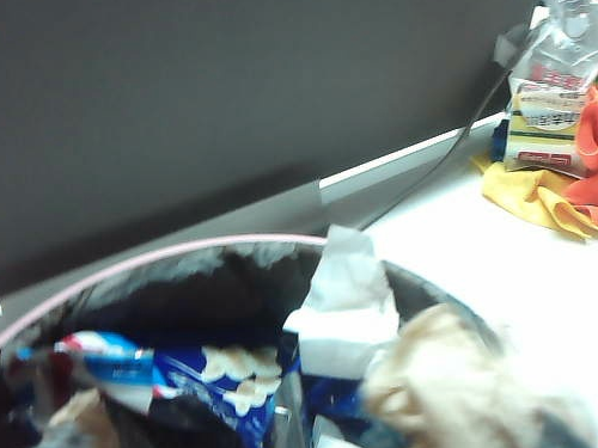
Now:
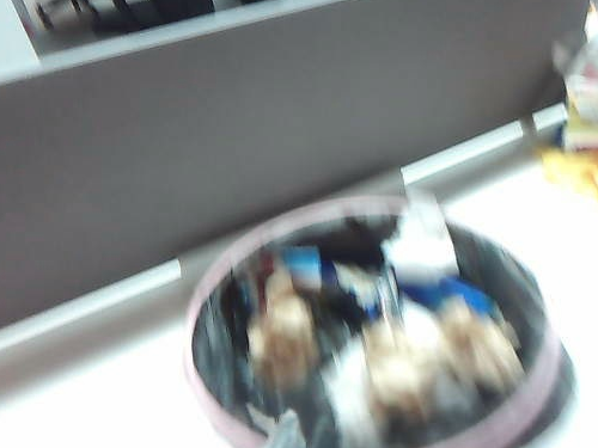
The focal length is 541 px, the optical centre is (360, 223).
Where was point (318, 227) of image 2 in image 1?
[173, 278]
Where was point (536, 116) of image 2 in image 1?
[474, 125]
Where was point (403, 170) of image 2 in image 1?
[321, 182]
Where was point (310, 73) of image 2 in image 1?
[195, 44]
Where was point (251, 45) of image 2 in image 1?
out of view
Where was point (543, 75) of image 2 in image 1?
[483, 76]
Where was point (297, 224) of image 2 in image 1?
[134, 272]
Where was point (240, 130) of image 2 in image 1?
[90, 117]
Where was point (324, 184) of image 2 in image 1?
[217, 195]
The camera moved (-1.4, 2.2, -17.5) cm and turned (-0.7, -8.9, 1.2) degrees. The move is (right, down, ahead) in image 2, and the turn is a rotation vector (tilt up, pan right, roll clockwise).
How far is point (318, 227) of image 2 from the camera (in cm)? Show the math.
In image 1: (173, 278)
Lens distortion: small
Without the rotation = (173, 278) rotated by (0.7, 8.9, -1.2) degrees = (264, 272)
Shift in x = 264 − 318 = -54 px
Pixels from centre = 264 − 360 = -96 px
Depth = (focal length × move right − pixels from centre × move ahead) ÷ shift = (541 × (-1.4) − (-96) × (-17.5)) ÷ (-54) = (-757.4 − 1680) ÷ (-54) = -2437.4 ÷ (-54) = 45.1 cm
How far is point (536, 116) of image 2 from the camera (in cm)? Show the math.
In image 1: (474, 125)
Lens distortion: small
Without the rotation = (474, 125) rotated by (0.7, 8.9, -1.2) degrees = (564, 110)
Shift in x = 564 − 536 = 28 px
Pixels from centre = 564 − 360 = 204 px
Depth = (focal length × move right − pixels from centre × move ahead) ÷ shift = (541 × (-1.4) − 204 × (-17.5)) ÷ 28 = (-757.4 − (-3570)) ÷ 28 = 2812.6 ÷ 28 = 100.5 cm
